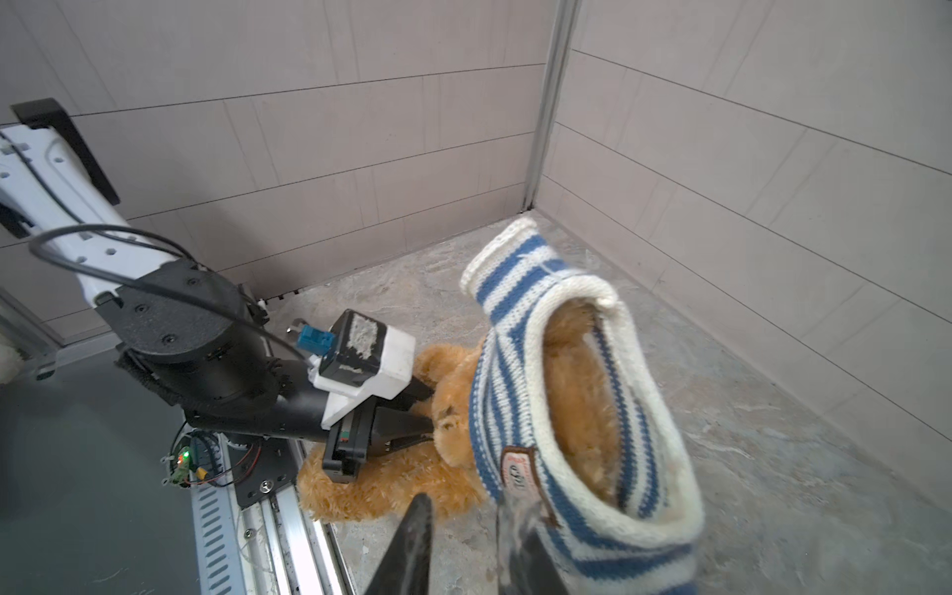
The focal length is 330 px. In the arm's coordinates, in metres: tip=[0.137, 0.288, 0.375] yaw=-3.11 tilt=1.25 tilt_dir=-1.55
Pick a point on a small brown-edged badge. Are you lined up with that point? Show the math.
Small brown-edged badge: at (518, 470)
Where the gripper would land, going straight down: below the image
Error right in the image ≈ 0.031 m
Error up in the image ≈ 0.032 m
Image right, in the arm's axes = (cos(yaw), sin(yaw)) = (cos(-3.11), sin(-3.11)) = (-1.000, -0.032)
Image up, in the arm's axes = (-sin(yaw), cos(yaw)) = (0.032, -1.000)
Move = error right · image right + error up · image up = 0.031 · (-1.000, -0.032) + 0.032 · (0.032, -1.000) = (-0.030, -0.033) m
New position = tip + move = (0.137, 0.288) + (-0.030, -0.033) = (0.107, 0.255) m
Length of the move = √((-0.030)² + (-0.033)²) = 0.045 m
Lined up (within 0.02 m)? 0.045 ≥ 0.02, so no
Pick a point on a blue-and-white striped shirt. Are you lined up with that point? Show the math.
Blue-and-white striped shirt: at (514, 361)
Where the gripper would land, going straight down: below the image
Error right in the image ≈ 0.029 m
Error up in the image ≈ 0.070 m
Image right, in the arm's axes = (cos(yaw), sin(yaw)) = (cos(-3.11), sin(-3.11)) = (-1.000, -0.032)
Image up, in the arm's axes = (-sin(yaw), cos(yaw)) = (0.032, -1.000)
Move = error right · image right + error up · image up = 0.029 · (-1.000, -0.032) + 0.070 · (0.032, -1.000) = (-0.027, -0.071) m
New position = tip + move = (0.137, 0.288) + (-0.027, -0.071) = (0.110, 0.217) m
Length of the move = √((-0.027)² + (-0.071)²) = 0.076 m
Lined up (within 0.02 m)? 0.076 ≥ 0.02, so no
